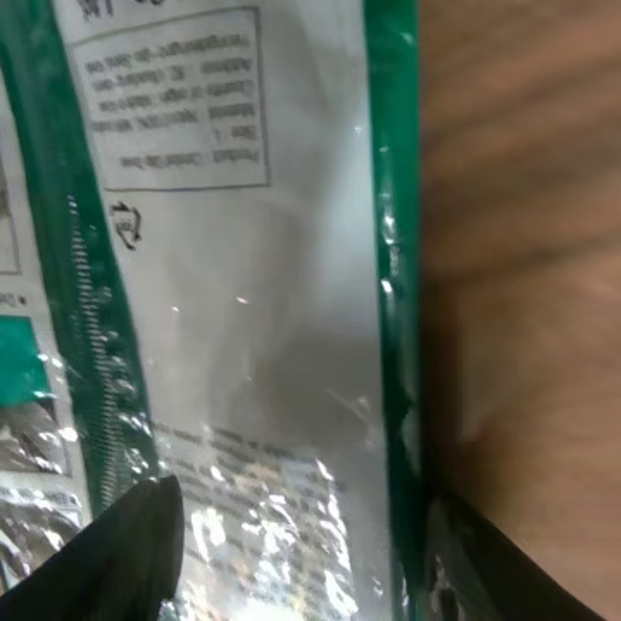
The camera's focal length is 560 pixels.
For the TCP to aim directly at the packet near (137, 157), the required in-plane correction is 0.024 m to the left and 0.057 m up.
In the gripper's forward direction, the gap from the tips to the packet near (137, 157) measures 0.016 m.
